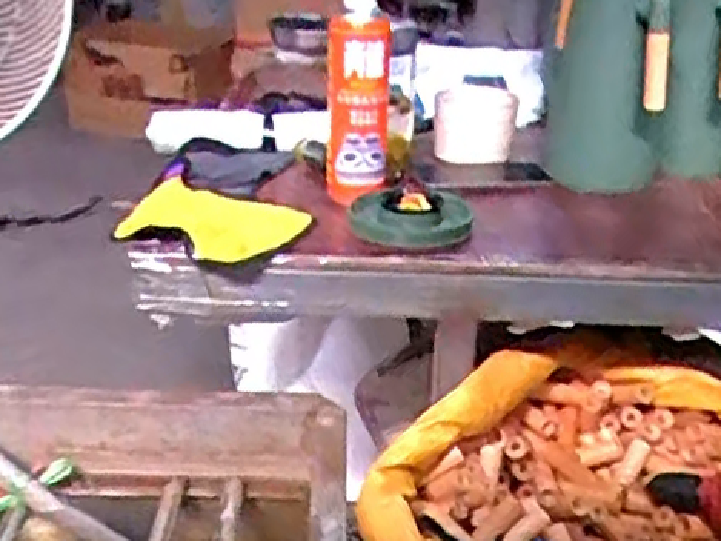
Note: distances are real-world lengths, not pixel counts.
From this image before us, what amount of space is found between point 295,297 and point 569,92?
0.460 meters

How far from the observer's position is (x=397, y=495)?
0.819 m

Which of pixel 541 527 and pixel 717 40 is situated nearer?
pixel 541 527

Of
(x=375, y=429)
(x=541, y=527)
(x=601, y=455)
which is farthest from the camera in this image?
(x=375, y=429)

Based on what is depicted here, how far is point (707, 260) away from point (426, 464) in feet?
1.154

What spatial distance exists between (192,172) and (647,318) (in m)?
0.508

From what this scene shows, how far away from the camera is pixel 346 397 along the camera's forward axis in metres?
1.735

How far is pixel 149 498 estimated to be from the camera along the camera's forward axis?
0.983 meters

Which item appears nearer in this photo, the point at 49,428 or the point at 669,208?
the point at 49,428

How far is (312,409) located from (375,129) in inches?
11.83

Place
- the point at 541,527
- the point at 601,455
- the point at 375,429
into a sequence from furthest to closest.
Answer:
the point at 375,429
the point at 601,455
the point at 541,527

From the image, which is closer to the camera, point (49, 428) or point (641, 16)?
point (49, 428)

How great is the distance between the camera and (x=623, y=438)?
3.386 feet

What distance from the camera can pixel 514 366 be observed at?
97.7 cm

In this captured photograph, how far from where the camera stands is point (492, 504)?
91.7 cm

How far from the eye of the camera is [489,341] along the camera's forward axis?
0.969 m

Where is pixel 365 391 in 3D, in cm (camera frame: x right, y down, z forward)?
(0.7, 17.1, 135.0)

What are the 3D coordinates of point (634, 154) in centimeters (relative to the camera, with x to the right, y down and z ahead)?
(32.0, -13.6, 110.9)

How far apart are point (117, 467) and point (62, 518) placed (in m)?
0.073

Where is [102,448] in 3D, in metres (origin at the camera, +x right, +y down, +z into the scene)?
(-0.262, 0.180, 0.974)

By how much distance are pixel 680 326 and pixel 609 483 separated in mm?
202

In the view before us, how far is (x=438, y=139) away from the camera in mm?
1198

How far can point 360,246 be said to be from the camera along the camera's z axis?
0.925 metres
